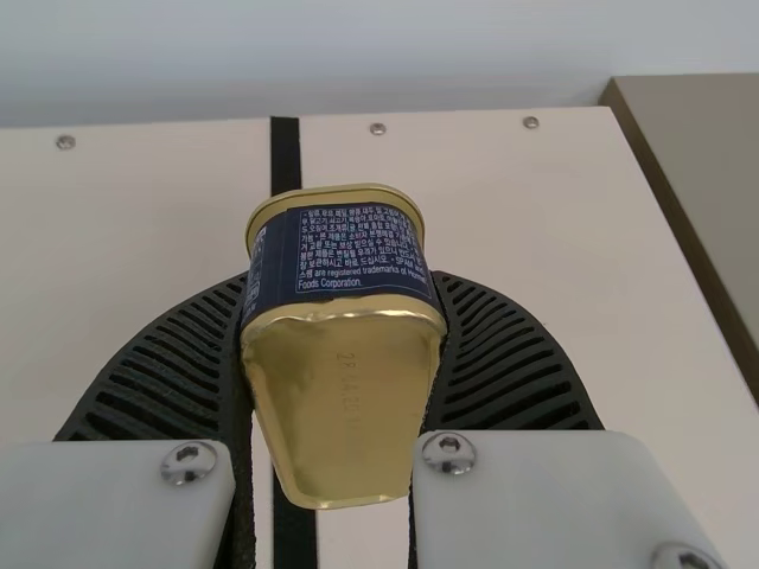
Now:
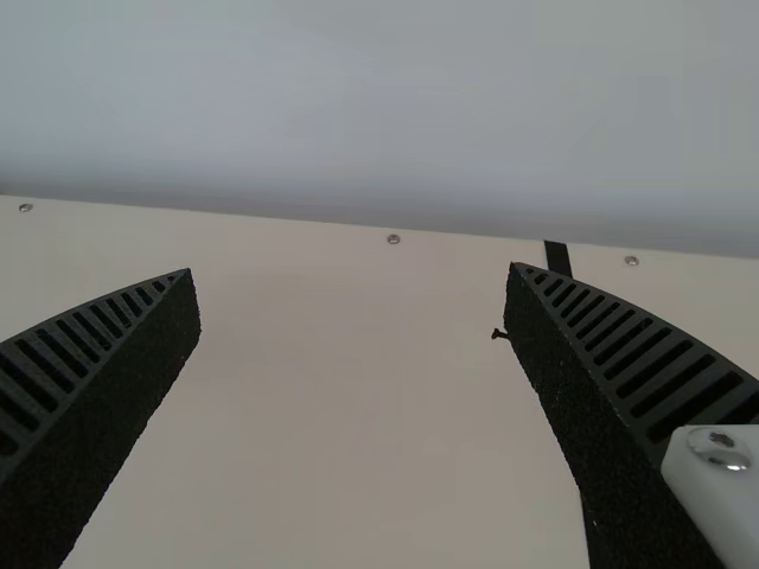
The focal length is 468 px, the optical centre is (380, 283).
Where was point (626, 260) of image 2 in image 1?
[371, 129]
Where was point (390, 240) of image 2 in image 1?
[60, 143]
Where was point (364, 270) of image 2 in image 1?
[15, 191]
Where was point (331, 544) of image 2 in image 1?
out of view
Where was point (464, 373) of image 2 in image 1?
[138, 314]
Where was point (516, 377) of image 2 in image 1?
hidden
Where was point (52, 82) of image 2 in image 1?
out of view
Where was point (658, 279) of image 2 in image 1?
[408, 149]
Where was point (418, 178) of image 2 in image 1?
[88, 47]
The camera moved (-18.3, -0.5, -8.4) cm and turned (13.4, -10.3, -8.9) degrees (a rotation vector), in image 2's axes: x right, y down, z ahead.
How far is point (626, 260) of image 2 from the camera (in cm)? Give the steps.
Same point in image 1: (371, 129)
Lens distortion: small
Corrected for the turn = (371, 129) rotated by (-13.4, 10.3, 8.9) degrees = (469, 249)
Disparity in x = 469 - 626 = -157 px
Pixels from centre = 469 - 380 = 89 px
Depth = (focal length * move right - pixels from centre * move ahead) / disparity = (468 * (-18.3) - 89 * (-8.4)) / (-157) = (-8564.4 - (-747.6)) / (-157) = -7816.8 / (-157) = 49.8 cm
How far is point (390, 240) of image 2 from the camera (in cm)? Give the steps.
Same point in image 1: (60, 143)
Lens distortion: small
Corrected for the turn = (60, 143) rotated by (-13.4, 10.3, 8.9) degrees = (196, 229)
Disparity in x = 196 - 390 = -194 px
Pixels from centre = 196 - 380 = -184 px
Depth = (focal length * move right - pixels from centre * move ahead) / disparity = (468 * (-18.3) - (-184) * (-8.4)) / (-194) = (-8564.4 - 1545.6) / (-194) = -10110 / (-194) = 52.1 cm
